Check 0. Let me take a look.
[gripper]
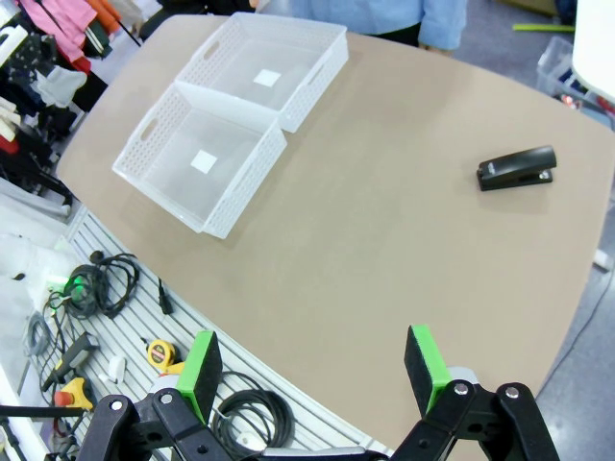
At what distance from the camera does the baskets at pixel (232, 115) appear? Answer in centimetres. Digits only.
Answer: 59.8
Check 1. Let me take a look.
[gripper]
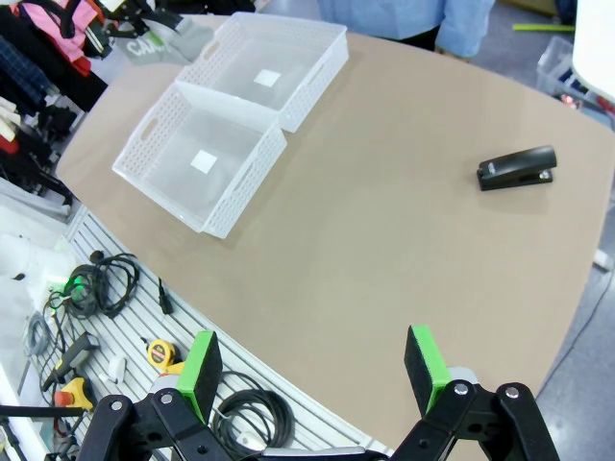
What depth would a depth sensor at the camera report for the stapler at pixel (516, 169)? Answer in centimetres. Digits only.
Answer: 40.1
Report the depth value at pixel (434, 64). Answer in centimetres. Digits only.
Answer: 53.9
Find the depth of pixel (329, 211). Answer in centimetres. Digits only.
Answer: 51.4
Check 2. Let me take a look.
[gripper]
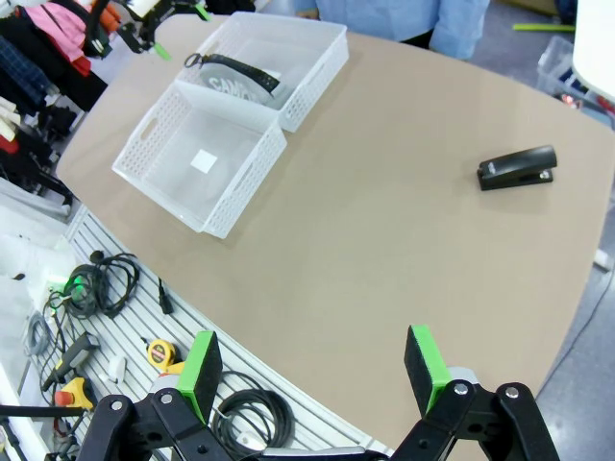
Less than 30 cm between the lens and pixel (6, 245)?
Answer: no
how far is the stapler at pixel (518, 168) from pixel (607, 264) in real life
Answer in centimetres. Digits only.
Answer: 114.7
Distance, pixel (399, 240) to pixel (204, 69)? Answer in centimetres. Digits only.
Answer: 47.9
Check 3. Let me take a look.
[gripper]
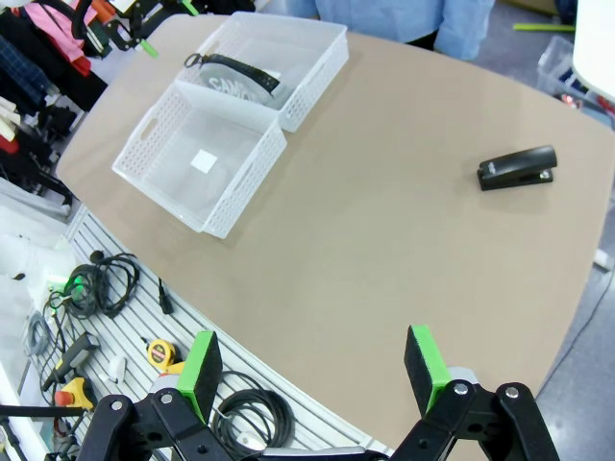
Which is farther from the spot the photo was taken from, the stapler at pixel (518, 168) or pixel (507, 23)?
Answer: pixel (507, 23)
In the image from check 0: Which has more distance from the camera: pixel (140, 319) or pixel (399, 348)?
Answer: pixel (140, 319)
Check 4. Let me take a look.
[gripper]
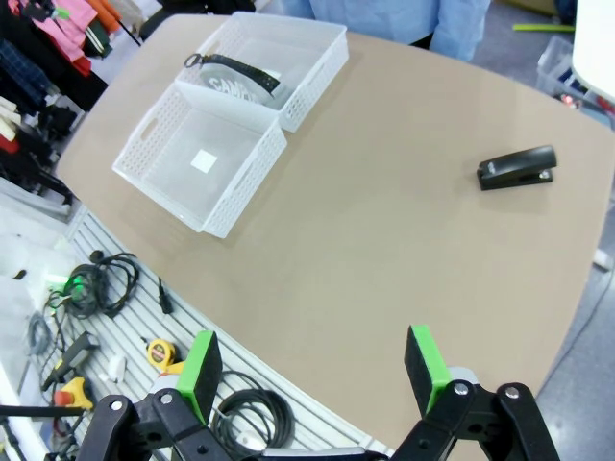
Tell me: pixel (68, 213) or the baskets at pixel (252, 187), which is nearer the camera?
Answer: baskets at pixel (252, 187)
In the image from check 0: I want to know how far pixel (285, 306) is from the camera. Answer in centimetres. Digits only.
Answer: 49.0
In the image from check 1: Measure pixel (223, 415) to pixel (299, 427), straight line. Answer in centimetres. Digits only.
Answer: 14.0
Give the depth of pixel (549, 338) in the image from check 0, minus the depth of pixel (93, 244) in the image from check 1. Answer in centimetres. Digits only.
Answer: -48.6
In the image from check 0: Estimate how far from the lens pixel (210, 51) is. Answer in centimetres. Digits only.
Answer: 65.3
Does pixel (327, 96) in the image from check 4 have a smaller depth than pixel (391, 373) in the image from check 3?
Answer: no
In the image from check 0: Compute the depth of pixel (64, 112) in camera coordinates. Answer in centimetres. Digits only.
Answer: 248.1
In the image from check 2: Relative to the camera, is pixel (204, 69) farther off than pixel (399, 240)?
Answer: yes
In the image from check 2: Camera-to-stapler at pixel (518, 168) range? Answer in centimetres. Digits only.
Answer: 39.9
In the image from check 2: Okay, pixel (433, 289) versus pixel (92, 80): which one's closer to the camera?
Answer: pixel (433, 289)
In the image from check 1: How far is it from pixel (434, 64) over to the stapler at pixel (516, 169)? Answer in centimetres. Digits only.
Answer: 26.3
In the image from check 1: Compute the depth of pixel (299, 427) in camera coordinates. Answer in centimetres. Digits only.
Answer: 55.3
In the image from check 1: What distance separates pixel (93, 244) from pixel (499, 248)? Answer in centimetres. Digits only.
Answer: 95.9
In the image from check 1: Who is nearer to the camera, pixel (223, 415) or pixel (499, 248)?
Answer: pixel (499, 248)
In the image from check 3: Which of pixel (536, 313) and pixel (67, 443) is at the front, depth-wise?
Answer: pixel (536, 313)
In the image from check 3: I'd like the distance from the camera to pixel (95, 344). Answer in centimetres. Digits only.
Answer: 72.2
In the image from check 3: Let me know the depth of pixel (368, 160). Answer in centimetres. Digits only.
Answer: 52.0
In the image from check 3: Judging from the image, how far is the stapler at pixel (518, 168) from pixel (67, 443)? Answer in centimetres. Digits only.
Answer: 111.6
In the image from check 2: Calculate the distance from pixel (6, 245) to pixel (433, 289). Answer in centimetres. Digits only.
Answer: 92.9
